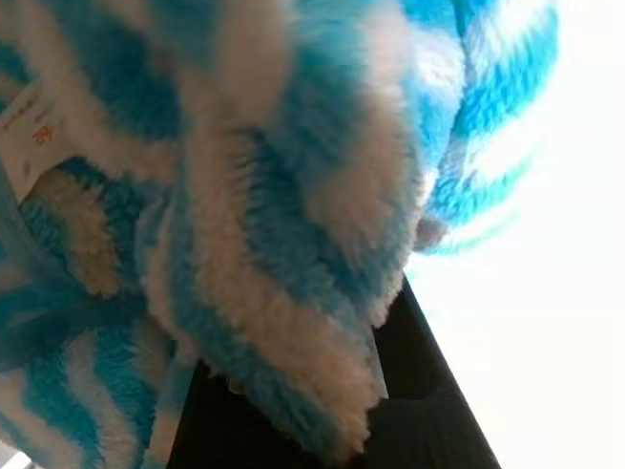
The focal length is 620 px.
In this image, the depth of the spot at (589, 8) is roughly 23 centimetres.
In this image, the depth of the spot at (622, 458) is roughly 31 centimetres.
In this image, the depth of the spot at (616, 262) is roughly 27 centimetres.
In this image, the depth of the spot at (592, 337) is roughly 28 centimetres.
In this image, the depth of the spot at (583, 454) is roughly 31 centimetres.
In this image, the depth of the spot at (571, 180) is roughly 25 centimetres.
